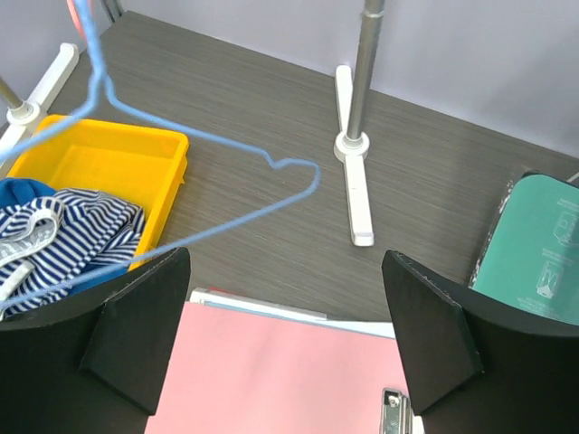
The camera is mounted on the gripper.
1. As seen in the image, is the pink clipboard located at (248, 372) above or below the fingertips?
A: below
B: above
A
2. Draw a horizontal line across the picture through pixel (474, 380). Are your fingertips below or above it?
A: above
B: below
A
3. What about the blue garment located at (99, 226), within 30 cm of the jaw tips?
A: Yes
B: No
B
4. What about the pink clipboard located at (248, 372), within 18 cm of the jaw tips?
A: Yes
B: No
B
